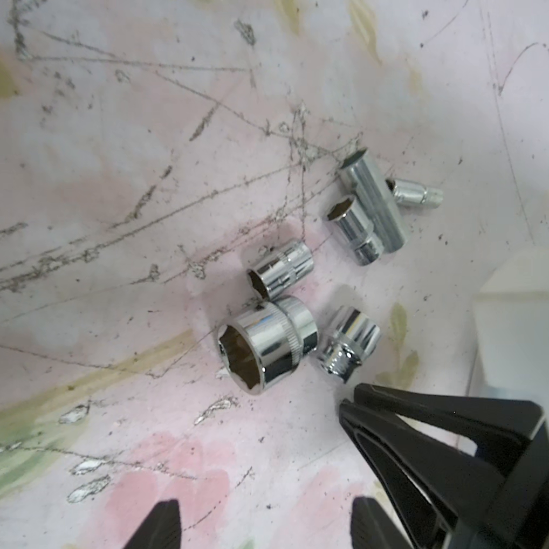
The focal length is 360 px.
Give the true size of the shiny steel socket at x=267, y=338 along its longest axis.
A: 75 millimeters
B: 245 millimeters
C: 135 millimeters
D: 42 millimeters
Answer:
D
What's the grasp width for the shiny steel socket at x=267, y=338?
A: 29 millimeters
B: 9 millimeters
C: 16 millimeters
Answer:
A
I'm curious how wide the short socket at x=349, y=342 is.
A: 24 millimeters
B: 12 millimeters
Answer:
A
